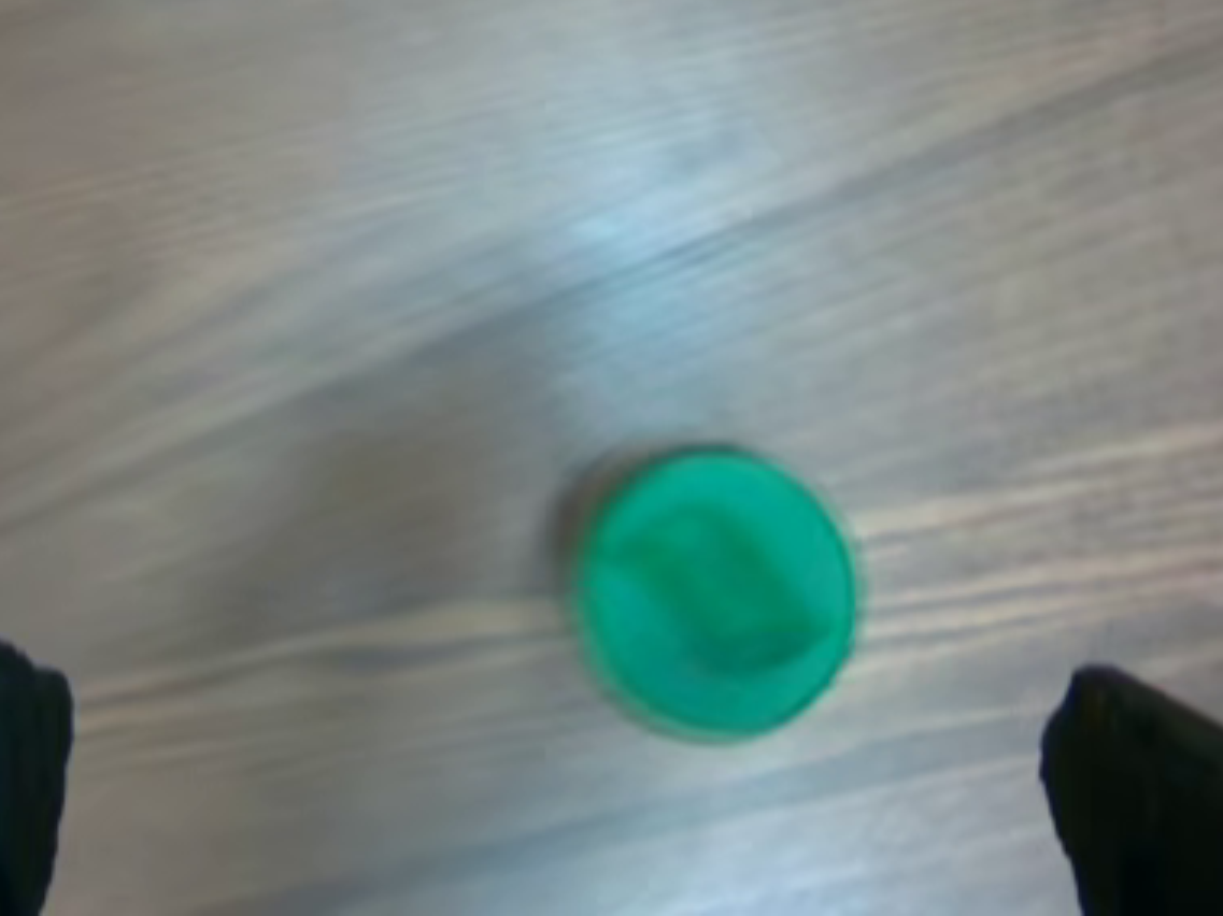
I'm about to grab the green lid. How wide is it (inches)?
2.6 inches
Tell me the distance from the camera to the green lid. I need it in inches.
9.4 inches
